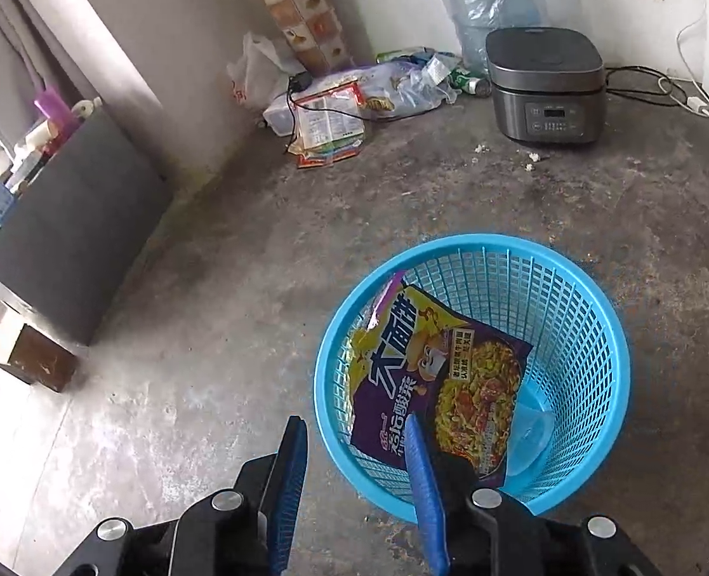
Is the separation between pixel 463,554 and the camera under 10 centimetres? yes
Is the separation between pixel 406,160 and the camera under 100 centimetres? yes
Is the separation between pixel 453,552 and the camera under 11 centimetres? yes
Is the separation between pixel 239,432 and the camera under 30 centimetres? no
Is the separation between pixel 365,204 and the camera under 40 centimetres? no
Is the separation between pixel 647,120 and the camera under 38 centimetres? no
